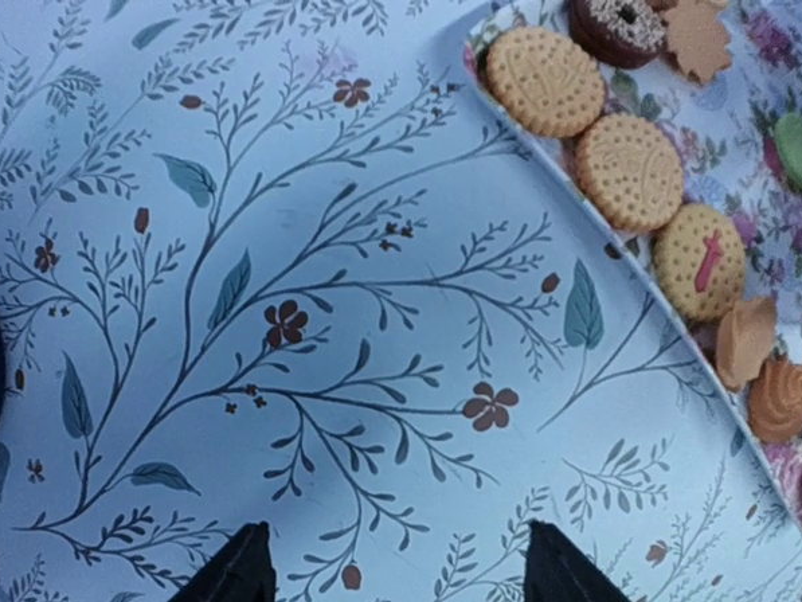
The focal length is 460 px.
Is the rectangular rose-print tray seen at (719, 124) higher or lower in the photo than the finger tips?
higher
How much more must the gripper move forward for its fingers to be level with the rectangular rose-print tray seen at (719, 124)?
131 millimetres
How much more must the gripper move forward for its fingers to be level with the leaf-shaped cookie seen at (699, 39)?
133 millimetres
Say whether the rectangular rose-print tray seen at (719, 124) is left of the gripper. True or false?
false
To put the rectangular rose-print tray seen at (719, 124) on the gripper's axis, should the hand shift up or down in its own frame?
up
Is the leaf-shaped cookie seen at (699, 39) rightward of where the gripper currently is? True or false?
true
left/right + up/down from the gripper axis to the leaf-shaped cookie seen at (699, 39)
right by 140 millimetres; up by 137 millimetres
